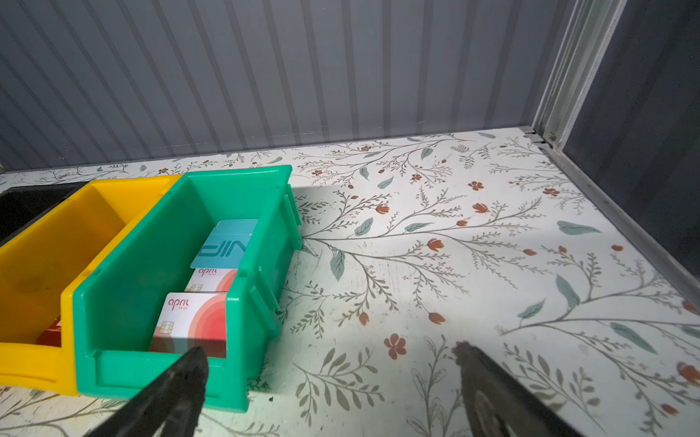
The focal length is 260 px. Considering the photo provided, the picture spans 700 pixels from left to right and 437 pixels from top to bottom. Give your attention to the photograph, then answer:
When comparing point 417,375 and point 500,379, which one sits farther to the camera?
point 417,375

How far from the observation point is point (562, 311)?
0.21m

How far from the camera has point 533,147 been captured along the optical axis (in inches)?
15.16

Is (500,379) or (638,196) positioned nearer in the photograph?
(500,379)

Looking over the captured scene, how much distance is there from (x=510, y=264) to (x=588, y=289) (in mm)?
55

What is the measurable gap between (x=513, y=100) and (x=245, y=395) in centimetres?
47.9

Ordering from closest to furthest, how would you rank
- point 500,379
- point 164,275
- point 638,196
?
point 500,379
point 164,275
point 638,196

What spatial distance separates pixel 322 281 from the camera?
24.5 cm

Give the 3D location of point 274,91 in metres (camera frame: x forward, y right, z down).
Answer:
(0.424, -0.129, -0.200)

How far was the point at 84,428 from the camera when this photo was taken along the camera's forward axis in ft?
0.56

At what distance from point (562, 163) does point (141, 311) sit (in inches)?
19.27

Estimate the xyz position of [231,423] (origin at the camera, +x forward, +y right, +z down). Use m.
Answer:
(0.170, -0.080, 0.129)

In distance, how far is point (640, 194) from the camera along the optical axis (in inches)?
10.87

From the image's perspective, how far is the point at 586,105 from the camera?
339 millimetres

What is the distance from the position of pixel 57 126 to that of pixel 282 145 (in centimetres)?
47.9

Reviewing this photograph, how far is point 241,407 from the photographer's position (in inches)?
5.88

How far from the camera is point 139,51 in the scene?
40.3cm

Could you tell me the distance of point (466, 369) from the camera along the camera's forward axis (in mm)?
91

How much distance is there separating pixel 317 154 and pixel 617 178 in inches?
14.95

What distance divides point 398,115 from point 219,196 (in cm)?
30.6

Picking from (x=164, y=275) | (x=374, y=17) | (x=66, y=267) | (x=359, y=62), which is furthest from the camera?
(x=359, y=62)

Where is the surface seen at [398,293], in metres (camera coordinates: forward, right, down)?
(0.229, 0.042, 0.061)

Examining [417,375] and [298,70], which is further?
[298,70]
